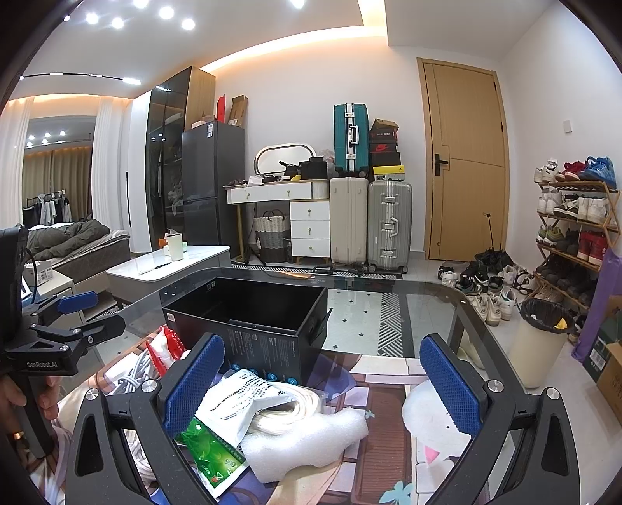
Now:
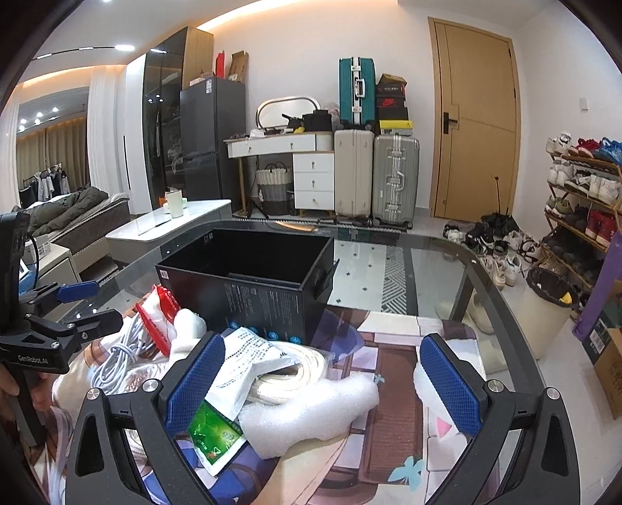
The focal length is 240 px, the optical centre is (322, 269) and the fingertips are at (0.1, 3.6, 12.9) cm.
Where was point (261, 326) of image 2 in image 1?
[261, 368]
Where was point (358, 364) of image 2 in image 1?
[350, 402]
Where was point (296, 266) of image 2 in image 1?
[293, 314]
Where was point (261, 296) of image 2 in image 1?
[261, 341]
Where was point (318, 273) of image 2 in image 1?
[312, 321]
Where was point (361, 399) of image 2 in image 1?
[351, 430]
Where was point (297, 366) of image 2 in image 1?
[294, 403]
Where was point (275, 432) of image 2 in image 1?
[274, 458]
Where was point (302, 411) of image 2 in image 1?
[298, 440]
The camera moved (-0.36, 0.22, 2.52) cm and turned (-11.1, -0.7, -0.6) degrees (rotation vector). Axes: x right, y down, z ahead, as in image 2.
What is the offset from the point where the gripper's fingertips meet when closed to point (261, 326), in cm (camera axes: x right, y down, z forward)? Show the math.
In image 1: (261, 368)
Lens distortion: too large to triangulate
Estimated depth ≈ 20.8 cm
Right of the camera ≈ -5.5 cm
Down from the camera ≈ 5.2 cm
Offset = (right, down, depth) - fingertips = (-5.5, 5.2, 20.8) - (0.1, 3.6, 12.9) = (-5.6, 1.6, 7.9) cm
Between the fingers? no
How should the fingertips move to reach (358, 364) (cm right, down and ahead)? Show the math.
In image 1: (350, 402)
Lens distortion: too large to triangulate
Estimated depth ≈ 20.2 cm
Right of the camera ≈ 3.2 cm
Down from the camera ≈ 8.6 cm
Offset = (right, down, depth) - fingertips = (3.2, 8.6, 20.2) - (0.1, 3.6, 12.9) = (3.1, 5.0, 7.3) cm
Between the fingers? no
